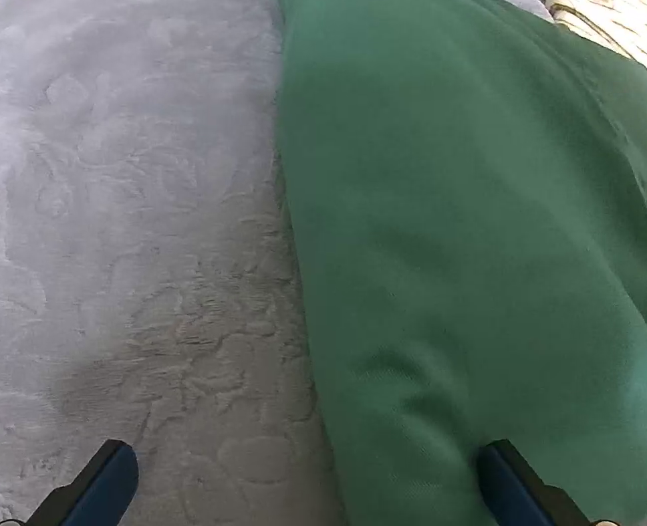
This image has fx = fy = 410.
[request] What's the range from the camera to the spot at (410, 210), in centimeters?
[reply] 12.3 centimeters
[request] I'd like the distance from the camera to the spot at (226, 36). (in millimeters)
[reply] 203 millimeters
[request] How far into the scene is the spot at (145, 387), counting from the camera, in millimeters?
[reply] 115 millimeters
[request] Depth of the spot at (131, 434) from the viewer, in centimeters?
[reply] 10.7 centimeters
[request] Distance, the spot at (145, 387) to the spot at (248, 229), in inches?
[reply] 2.6 inches
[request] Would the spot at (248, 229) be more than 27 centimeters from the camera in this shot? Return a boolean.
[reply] false
